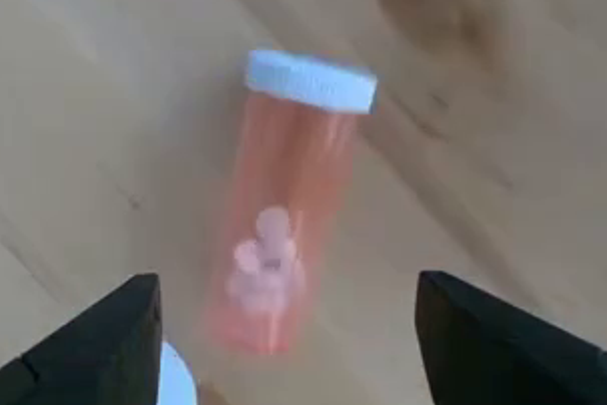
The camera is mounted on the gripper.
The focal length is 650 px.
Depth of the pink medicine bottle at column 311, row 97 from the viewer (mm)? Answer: About 128 mm from the camera.
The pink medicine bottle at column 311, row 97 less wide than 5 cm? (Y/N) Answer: Y
